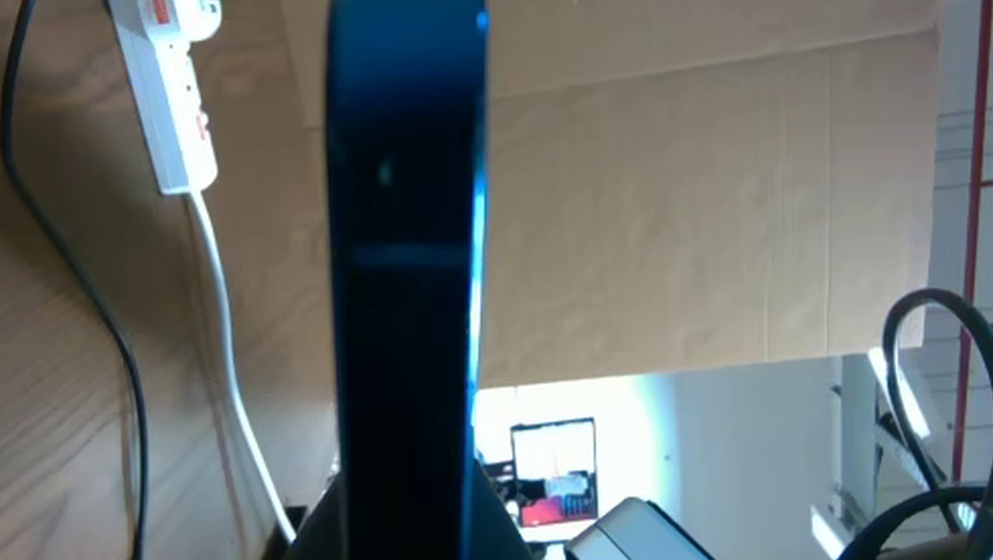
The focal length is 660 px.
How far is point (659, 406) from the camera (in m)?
3.472
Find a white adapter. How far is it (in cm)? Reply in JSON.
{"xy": [165, 13], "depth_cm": 41.0}
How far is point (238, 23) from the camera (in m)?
0.675
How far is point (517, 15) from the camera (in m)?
0.809
